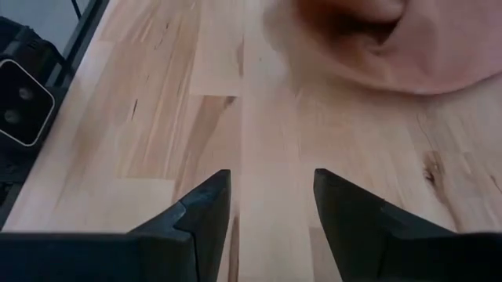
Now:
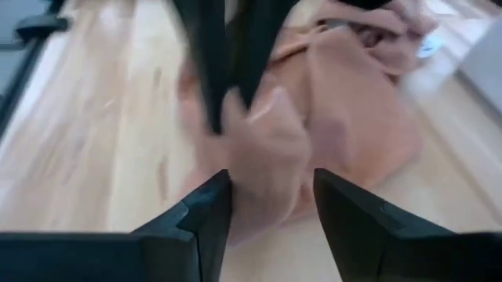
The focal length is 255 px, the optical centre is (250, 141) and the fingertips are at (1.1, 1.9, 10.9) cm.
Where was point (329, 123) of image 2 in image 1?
[419, 19]
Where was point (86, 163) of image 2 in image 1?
[176, 30]
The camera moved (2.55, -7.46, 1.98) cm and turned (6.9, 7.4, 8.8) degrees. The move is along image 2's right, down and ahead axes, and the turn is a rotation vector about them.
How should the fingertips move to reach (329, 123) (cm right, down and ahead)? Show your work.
Same point in image 1: (419, 19)
Lens distortion: small
With the camera's turn undone = (419, 19) rotated by (-6.9, -7.4, -8.8) degrees = (353, 42)
Shift in y = 42 − 123 = -81 px
Pixels from centre = 42 − 141 = -99 px
Depth = (focal length × move down − pixels from centre × move ahead) / shift = (255 × (-7.46) − (-99) × 1.98) / (-81) = (-1902.3 − (-196.02)) / (-81) = -1706.28 / (-81) = 21.1 cm
Right of the camera = (x − centre x) × depth / focal length = (329 − 250) × 21.1 / 255 = 6.5 cm
Down from the camera = (y − centre y) × depth / focal length = (123 − 141) × 21.1 / 255 = -1.5 cm
From the fingertips = (right, down, depth) − fingertips = (6.5, -1.5, 21.1) − (1.1, 1.9, 10.9) = (5.4, -3.4, 10.2) cm
Would closing now pinch that exact spot? no
